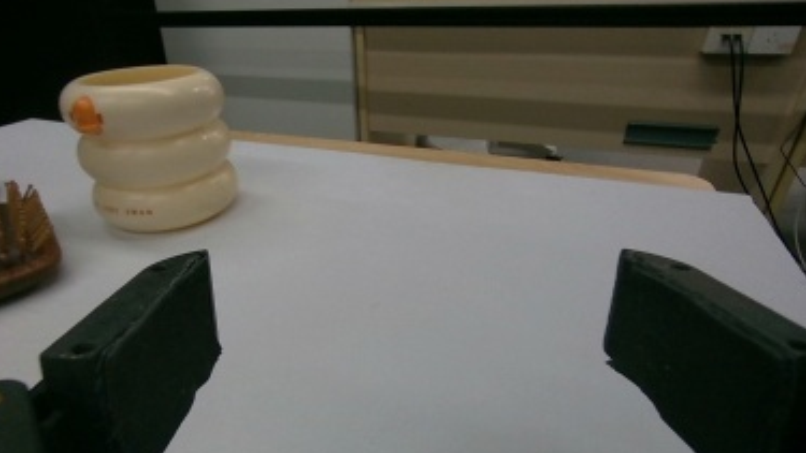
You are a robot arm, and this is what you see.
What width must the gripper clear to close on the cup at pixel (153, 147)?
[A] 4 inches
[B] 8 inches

[A]

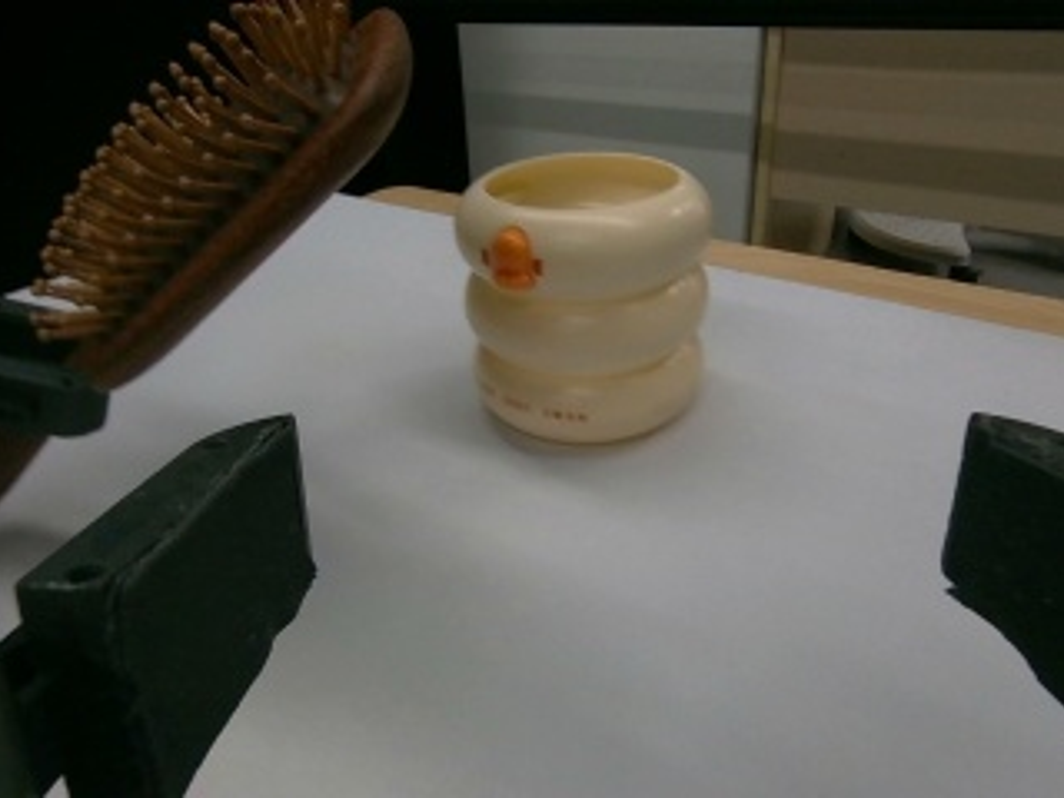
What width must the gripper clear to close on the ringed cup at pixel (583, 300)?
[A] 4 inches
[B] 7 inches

[A]

